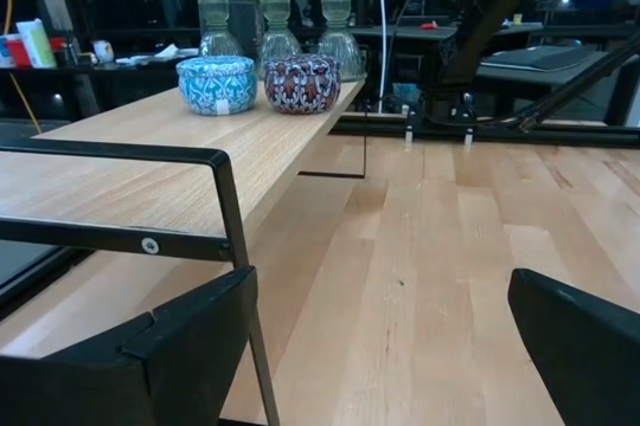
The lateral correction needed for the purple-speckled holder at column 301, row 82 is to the left.
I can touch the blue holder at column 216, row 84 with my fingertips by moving 12 centimetres left, 5 centimetres up and 24 centimetres forward.
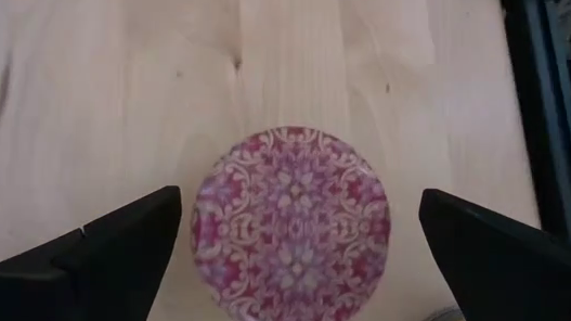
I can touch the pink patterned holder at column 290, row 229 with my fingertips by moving 0 centimetres left, 1 centimetre down and 0 centimetres forward.
